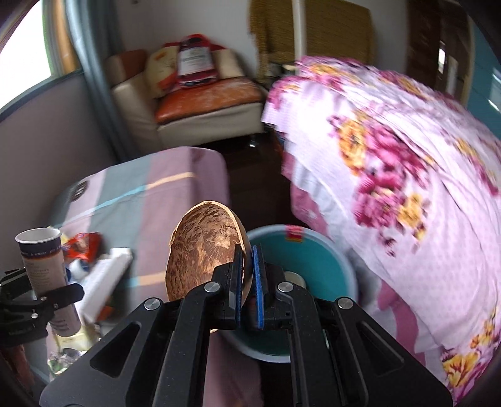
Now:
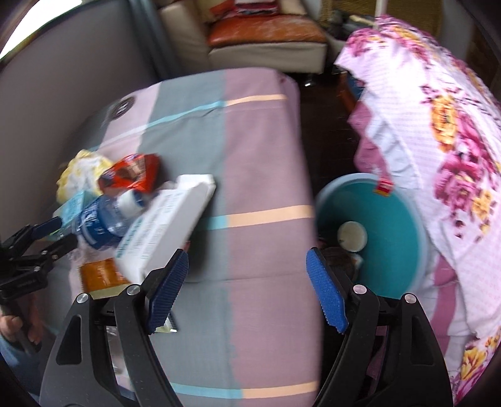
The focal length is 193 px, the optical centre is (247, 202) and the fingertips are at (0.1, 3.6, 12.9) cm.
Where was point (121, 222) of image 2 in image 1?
[73, 282]
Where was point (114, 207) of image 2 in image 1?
[69, 271]
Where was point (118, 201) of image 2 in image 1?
[71, 267]
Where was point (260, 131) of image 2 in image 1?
[166, 209]
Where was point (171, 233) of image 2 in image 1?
[99, 290]
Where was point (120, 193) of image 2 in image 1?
[72, 262]
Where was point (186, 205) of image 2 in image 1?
[109, 270]
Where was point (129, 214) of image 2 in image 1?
[78, 277]
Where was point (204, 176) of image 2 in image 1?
[125, 249]
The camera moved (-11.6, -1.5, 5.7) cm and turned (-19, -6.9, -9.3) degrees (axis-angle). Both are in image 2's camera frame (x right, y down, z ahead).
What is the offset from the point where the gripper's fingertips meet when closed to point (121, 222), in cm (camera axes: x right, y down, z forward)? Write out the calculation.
Match in image 1: (73, 282)
Lens distortion: too large to triangulate
Estimated depth ≈ 19.3 cm
Right of the camera ≈ -14.9 cm
Down from the camera ≈ 2.4 cm
From the fingertips = (right, down, depth) - fingertips = (-14.9, 2.4, 19.3) - (0.1, 3.6, 12.9) = (-15.0, -1.2, 6.4) cm
Between the fingers? no
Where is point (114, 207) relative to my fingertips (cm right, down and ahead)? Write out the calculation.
Match in image 1: (69, 271)
Lens distortion: too large to triangulate
Estimated depth ≈ 19.0 cm
Right of the camera ≈ -15.9 cm
Down from the camera ≈ 0.6 cm
From the fingertips = (right, down, depth) - fingertips = (-15.9, 0.6, 19.0) - (0.1, 3.6, 12.9) = (-16.0, -3.0, 6.1) cm
Between the fingers? no
